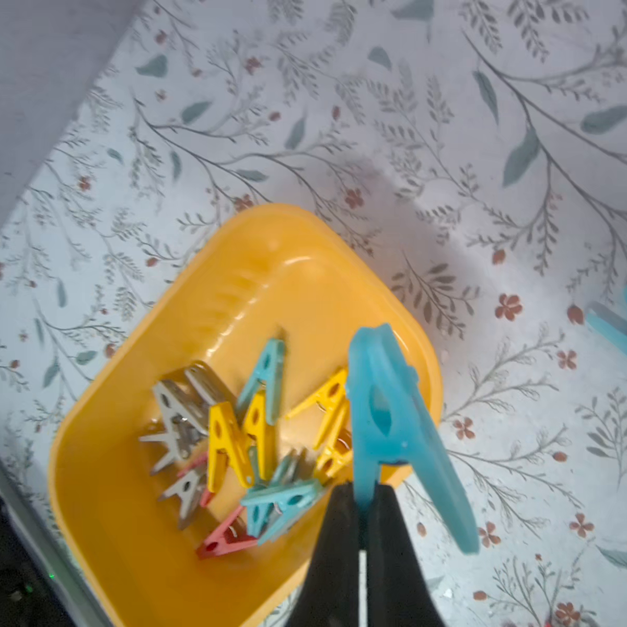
how far should the hand go to the side and up or down to be in front of the teal-blue plastic clothespin located at 386,413
(a) right: 0.6 centimetres, up: 2.6 centimetres
(b) right: 0.6 centimetres, down: 2.6 centimetres
(a)

What is the depth gap between the gripper fingertips and the teal-blue plastic clothespin located at 386,413, along the approach direction only?
0.6 centimetres

